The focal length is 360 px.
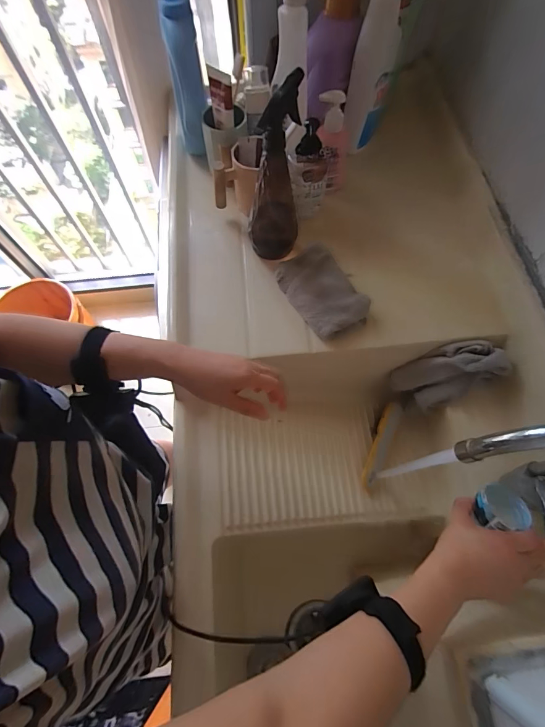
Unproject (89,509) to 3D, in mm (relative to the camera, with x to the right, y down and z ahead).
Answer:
(-173, 138, 341)

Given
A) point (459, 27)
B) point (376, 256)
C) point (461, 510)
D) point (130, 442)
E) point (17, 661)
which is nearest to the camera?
point (17, 661)

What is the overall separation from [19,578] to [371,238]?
2.102 ft

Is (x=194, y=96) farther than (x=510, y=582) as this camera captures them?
Yes

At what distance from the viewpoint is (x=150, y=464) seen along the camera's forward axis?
557mm

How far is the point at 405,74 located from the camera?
2.713 feet

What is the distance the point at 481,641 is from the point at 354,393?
1.175 ft

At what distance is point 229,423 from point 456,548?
0.342 m

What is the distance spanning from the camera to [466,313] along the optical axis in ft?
1.929

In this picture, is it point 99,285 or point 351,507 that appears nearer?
point 351,507

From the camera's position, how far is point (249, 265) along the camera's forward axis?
66.8 cm

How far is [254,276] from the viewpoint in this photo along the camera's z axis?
0.663 meters

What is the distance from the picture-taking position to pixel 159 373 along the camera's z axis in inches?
16.15

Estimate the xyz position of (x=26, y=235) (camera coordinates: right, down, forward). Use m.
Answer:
(-1.000, -0.520, 1.464)

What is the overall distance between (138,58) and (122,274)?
0.876m

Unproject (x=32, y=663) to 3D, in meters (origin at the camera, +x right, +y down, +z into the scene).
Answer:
(-0.141, 0.176, 0.211)

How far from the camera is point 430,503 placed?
0.605 m

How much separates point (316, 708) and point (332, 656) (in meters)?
0.047

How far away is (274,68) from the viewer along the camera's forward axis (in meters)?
0.635

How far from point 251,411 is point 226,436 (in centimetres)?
15.9

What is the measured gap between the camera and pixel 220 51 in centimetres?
98.3

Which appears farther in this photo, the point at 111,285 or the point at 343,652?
the point at 111,285

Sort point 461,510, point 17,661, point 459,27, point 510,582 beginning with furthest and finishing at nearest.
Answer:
1. point 459,27
2. point 461,510
3. point 510,582
4. point 17,661
